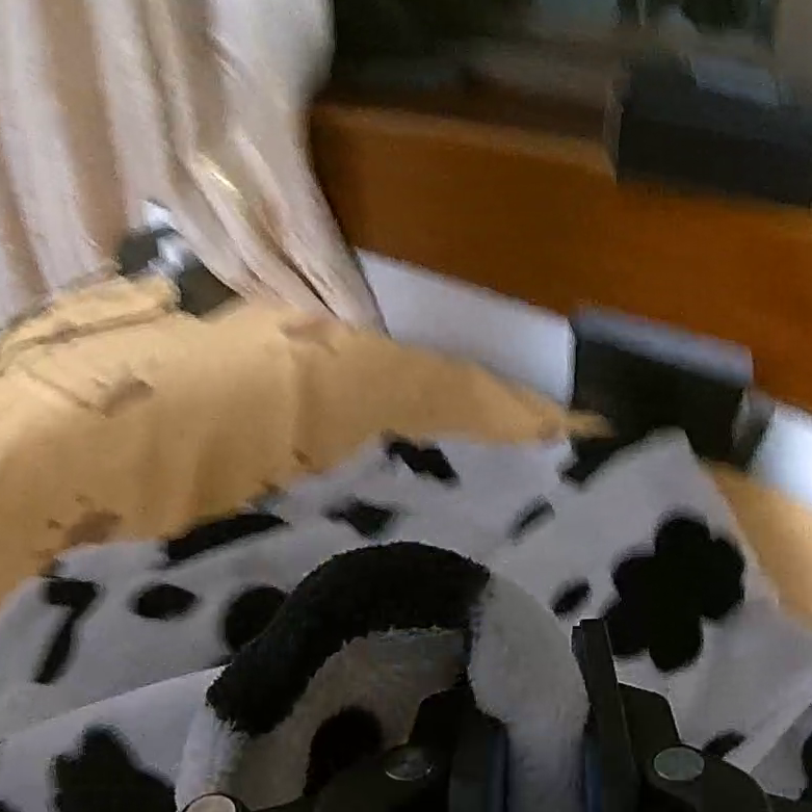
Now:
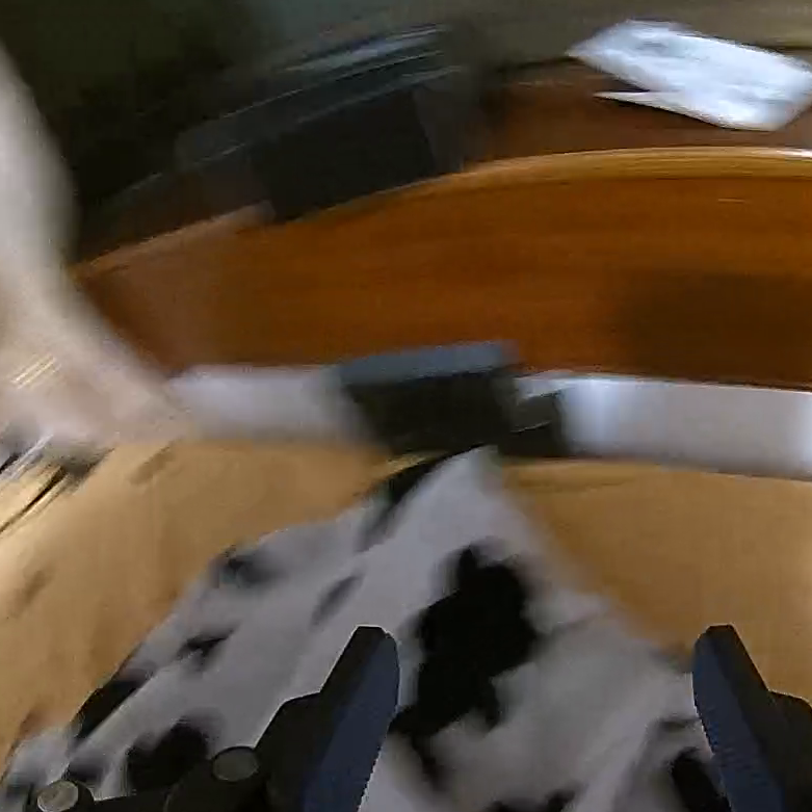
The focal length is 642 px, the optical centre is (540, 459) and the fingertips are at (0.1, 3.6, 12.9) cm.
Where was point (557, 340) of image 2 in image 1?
[788, 373]
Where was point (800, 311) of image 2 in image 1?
out of view
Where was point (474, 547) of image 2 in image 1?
[698, 515]
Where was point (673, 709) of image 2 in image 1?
out of view
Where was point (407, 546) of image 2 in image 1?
[622, 493]
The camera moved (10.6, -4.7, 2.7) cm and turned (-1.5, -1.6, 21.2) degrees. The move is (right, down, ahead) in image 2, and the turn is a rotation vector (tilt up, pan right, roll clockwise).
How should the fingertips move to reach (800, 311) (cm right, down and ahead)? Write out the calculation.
Same point in image 1: out of view, so can't triangulate
Depth by eye ≈ 23.6 cm
Right of the camera ≈ 10.3 cm
Down from the camera ≈ -5.9 cm
From the fingertips = (right, down, depth) − fingertips = (10.3, -5.9, 23.6) − (0.1, 3.6, 12.9) = (10.2, -9.5, 10.7) cm
Would the fingertips close on that exact spot? no
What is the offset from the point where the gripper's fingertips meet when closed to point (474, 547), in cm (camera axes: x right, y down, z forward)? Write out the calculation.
Same point in image 1: (698, 515)
Lens distortion: small
Without the rotation = (698, 515) rotated by (1.5, 1.6, -21.2) degrees = (723, 434)
Parallax in x = 723 − 474 = 249 px
Pixels from centre = 723 − 540 = 183 px
Depth = (focal length × move right − pixels from centre × move ahead) / parallax = (642 × 10.6 − 183 × 2.7) / 249 = (6805.2 − 494.1) / 249 = 6311.1 / 249 = 25.3 cm
Right of the camera = (x − centre x) × depth / focal length = (474 − 540) × 25.3 / 642 = -2.6 cm
Down from the camera = (y − centre y) × depth / focal length = (547 − 459) × 25.3 / 642 = 3.5 cm
From the fingertips = (right, down, depth) − fingertips = (-2.6, 3.5, 25.3) − (0.1, 3.6, 12.9) = (-2.7, -0.1, 12.4) cm
Would the fingertips close on that exact spot? no
